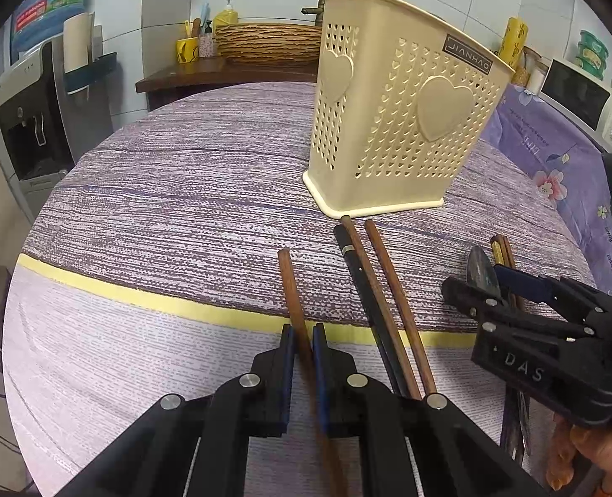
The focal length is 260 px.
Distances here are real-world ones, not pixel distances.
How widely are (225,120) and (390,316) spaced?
293 mm

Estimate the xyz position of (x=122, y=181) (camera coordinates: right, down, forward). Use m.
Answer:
(-0.171, -0.067, 0.191)

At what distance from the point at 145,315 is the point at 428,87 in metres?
0.209

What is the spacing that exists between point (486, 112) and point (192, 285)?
0.243m

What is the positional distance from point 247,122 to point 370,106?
8.26 inches

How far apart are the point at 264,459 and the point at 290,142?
0.890 feet

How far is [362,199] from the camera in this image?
0.185 metres

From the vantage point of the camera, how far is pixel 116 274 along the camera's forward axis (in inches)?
5.23

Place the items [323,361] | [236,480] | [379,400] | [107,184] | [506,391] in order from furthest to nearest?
[107,184]
[506,391]
[323,361]
[379,400]
[236,480]

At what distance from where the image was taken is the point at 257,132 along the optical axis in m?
0.269

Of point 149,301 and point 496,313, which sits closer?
point 496,313

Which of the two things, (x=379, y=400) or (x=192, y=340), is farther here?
(x=192, y=340)

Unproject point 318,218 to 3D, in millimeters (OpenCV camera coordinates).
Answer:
(9, -22, 187)

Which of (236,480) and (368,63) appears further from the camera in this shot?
(368,63)

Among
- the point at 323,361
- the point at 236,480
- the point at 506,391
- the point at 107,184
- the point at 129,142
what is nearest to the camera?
the point at 236,480

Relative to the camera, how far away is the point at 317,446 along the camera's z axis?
91 mm

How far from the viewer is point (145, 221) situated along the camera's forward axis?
16.3 centimetres

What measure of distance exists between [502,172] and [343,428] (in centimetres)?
47.1

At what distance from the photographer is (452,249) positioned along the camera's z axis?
188 mm

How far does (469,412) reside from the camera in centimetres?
10.3

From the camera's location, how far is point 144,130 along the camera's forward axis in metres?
0.256

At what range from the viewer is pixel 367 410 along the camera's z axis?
0.197 ft

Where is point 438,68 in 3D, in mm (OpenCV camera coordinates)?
(76, -106, 107)
